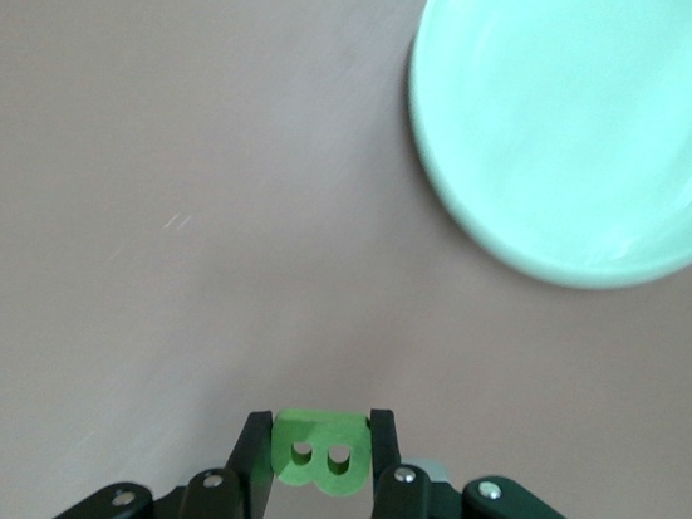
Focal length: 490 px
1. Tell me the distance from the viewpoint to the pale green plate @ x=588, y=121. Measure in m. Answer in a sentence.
From the lens, the pale green plate @ x=588, y=121 is about 0.260m away.
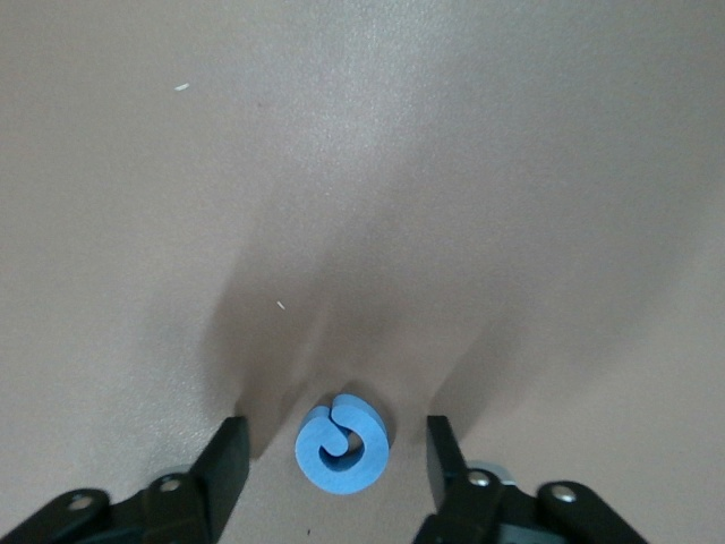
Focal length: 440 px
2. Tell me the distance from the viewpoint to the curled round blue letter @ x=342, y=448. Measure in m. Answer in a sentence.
From the lens, the curled round blue letter @ x=342, y=448 is about 0.149m away.
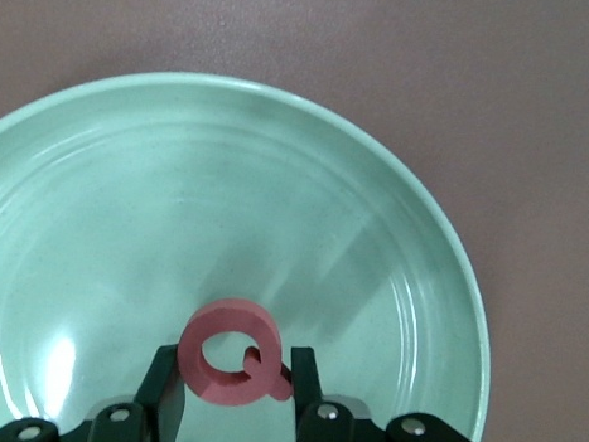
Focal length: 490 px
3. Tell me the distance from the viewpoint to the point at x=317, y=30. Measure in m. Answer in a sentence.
From the lens, the point at x=317, y=30 is about 0.162m away.
